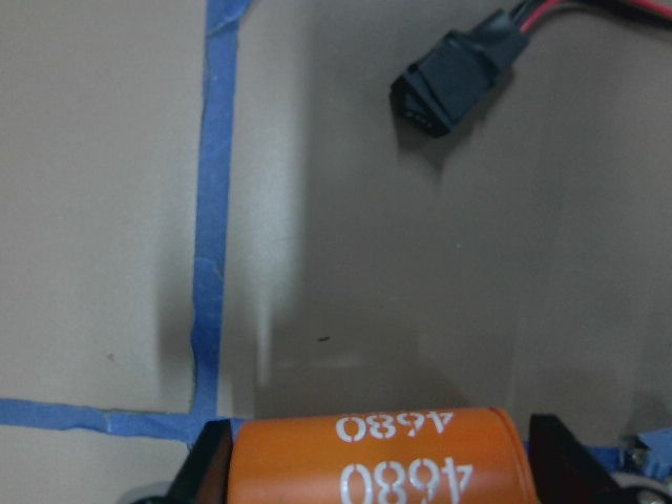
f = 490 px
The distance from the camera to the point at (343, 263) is 158 mm.
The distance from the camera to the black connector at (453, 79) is 134 mm.
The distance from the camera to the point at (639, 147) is 152 mm.
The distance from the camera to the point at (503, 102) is 150 mm.
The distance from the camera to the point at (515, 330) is 162 mm.
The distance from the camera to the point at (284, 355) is 163 mm.
